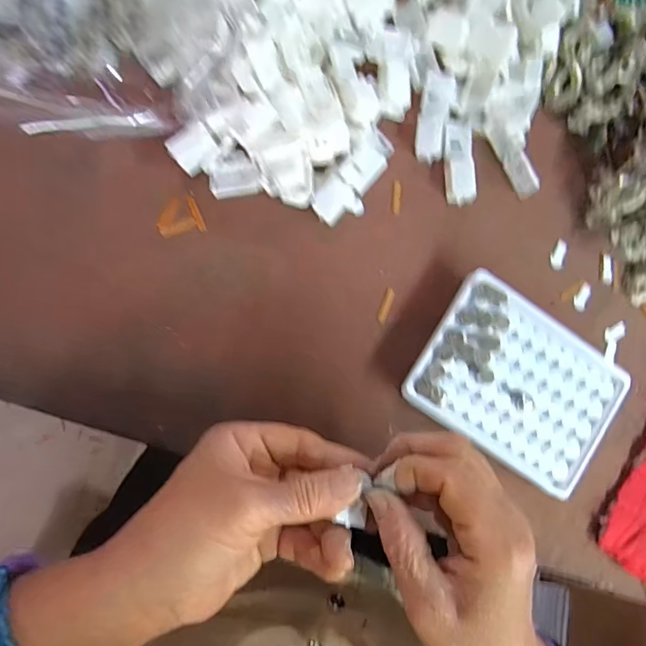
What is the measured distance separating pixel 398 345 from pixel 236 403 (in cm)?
11.1

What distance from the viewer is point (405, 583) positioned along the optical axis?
218mm

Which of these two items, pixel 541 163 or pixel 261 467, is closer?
pixel 261 467

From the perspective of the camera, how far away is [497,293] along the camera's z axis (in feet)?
1.032

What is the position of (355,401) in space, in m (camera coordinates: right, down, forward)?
(0.022, 0.052, 0.323)

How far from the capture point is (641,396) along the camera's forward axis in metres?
0.348

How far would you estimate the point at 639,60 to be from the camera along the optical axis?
354 mm

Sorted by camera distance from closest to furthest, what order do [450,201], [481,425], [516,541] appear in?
[516,541]
[481,425]
[450,201]

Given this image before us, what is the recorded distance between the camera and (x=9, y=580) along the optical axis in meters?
0.227

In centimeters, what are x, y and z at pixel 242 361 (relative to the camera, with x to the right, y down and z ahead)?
(-5.0, 2.5, 31.5)

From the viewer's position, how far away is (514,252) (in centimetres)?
35.0

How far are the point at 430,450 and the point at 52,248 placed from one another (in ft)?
0.835

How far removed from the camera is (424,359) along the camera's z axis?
30.6 centimetres

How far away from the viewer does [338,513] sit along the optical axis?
0.239 m

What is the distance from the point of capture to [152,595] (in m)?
0.209

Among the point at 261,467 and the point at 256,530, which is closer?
the point at 256,530

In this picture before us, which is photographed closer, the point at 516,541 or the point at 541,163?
the point at 516,541

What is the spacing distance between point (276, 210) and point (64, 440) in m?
0.861

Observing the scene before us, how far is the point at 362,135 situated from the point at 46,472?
3.110ft

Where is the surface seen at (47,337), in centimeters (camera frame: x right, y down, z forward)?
(-16.2, 1.0, 30.8)

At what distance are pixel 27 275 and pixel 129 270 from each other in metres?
0.058

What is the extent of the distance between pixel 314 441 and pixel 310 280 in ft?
0.366

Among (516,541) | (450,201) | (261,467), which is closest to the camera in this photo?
(516,541)
